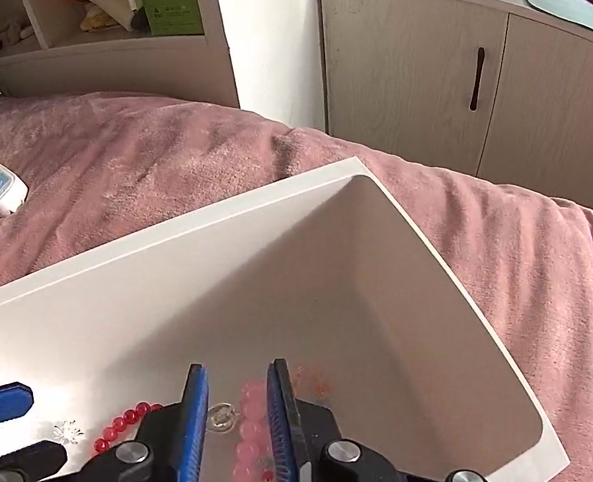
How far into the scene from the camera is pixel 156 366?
0.249 metres

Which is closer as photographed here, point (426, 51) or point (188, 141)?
point (188, 141)

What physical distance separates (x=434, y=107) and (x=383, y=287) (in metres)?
0.655

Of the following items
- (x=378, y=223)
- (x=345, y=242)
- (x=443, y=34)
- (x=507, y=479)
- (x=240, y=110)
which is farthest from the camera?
(x=443, y=34)

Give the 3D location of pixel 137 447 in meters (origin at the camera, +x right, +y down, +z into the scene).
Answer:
(-0.033, 0.044, 0.074)

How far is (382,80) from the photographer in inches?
30.47

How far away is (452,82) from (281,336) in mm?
664

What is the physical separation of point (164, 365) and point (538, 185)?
2.747 feet

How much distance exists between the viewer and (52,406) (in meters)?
0.231

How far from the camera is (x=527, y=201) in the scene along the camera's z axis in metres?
0.330

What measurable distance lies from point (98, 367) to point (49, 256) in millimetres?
136

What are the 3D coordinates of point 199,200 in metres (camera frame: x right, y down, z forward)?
(-0.083, -0.036, 0.343)

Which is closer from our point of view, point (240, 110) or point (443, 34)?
point (240, 110)

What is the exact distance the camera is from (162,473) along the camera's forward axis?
7.0cm

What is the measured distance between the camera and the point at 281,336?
0.859 feet

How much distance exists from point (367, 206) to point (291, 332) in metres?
0.099

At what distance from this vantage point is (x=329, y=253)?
25.0 centimetres

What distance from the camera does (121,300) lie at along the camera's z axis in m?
0.211

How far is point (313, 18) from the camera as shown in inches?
27.63

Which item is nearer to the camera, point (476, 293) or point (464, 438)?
point (464, 438)

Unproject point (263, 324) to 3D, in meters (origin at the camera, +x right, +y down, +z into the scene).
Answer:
(-0.021, 0.055, 0.265)

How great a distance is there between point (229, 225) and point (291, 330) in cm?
9.4

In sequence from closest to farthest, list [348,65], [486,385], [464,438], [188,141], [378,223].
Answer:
[486,385], [464,438], [378,223], [188,141], [348,65]
